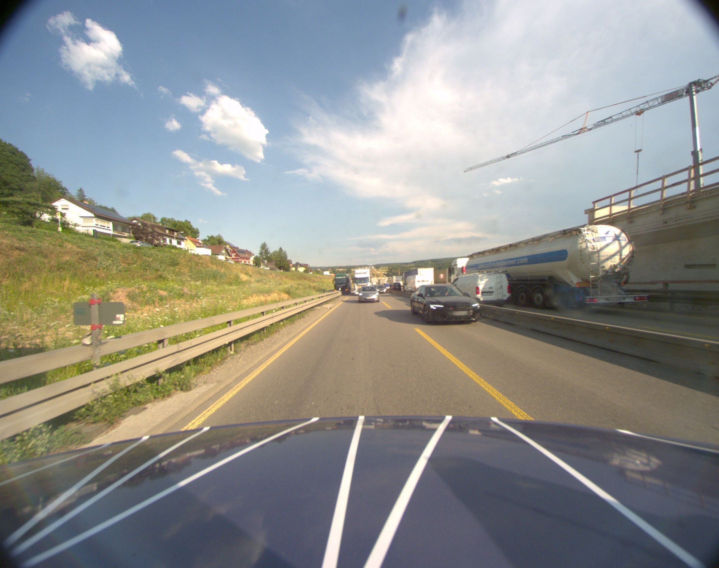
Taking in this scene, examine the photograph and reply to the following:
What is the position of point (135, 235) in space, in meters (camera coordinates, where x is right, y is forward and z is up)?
(-50.11, 58.53, 10.73)

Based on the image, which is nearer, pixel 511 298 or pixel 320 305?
pixel 511 298

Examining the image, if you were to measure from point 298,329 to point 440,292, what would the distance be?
21.6 feet

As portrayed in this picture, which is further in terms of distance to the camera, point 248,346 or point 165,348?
point 248,346

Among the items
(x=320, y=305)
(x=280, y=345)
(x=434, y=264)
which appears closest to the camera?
(x=280, y=345)

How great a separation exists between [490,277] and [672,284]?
8.80 meters

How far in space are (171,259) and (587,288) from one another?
3960 centimetres

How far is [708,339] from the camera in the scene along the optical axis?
635 centimetres

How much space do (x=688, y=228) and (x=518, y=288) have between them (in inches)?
302

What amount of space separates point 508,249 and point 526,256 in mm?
2511

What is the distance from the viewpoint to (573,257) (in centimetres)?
1066

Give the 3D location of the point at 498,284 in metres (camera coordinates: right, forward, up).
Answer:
(6.93, 12.71, -0.05)

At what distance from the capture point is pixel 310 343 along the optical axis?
7.39 m

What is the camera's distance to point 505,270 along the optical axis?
1592 centimetres

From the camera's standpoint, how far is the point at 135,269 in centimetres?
2546

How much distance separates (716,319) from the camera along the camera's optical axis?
917 cm

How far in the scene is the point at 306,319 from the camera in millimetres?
12535

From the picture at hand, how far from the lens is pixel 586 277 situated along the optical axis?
10593mm

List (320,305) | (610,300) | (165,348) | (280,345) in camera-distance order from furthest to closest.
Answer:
(320,305), (610,300), (280,345), (165,348)

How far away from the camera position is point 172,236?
75.7 metres

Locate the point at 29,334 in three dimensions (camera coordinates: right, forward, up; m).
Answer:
(-9.16, 7.25, -1.41)

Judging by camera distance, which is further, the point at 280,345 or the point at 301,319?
the point at 301,319

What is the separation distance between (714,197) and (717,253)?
8.90 ft
